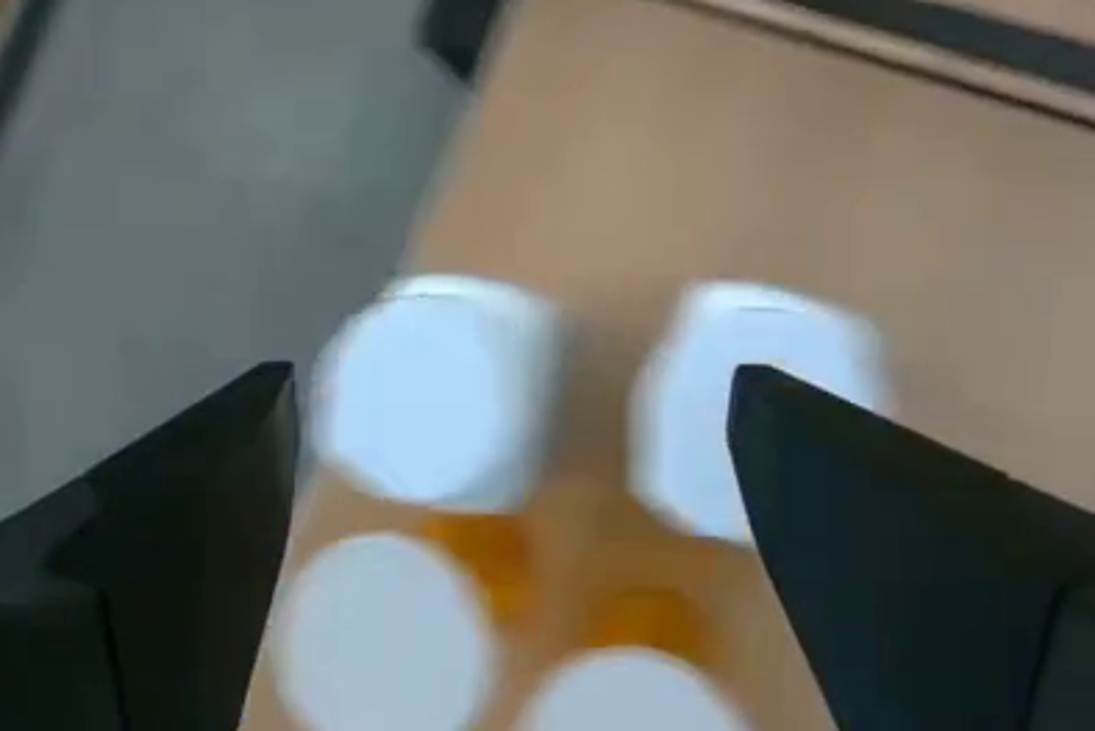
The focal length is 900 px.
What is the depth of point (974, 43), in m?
0.228
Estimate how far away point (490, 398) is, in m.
0.167
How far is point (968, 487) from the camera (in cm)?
7.3
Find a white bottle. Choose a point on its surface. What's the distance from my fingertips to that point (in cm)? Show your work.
Where the fingertips would meet: at (519, 402), depth ≈ 11.0 cm
White bottle: at (443, 362), depth ≈ 17.0 cm
Forward = object depth - fingertip depth = 17.0 - 11.0 = 6.0 cm
Right of the fingertips ≈ -0.9 cm
Down from the fingertips ≈ 0.3 cm
Total distance = sqrt(forward^2 + right^2 + down^2) = sqrt(6.0^2 + (-0.9)^2 + 0.3^2) = 6.1 cm
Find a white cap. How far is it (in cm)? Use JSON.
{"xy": [387, 643], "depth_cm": 18.6}
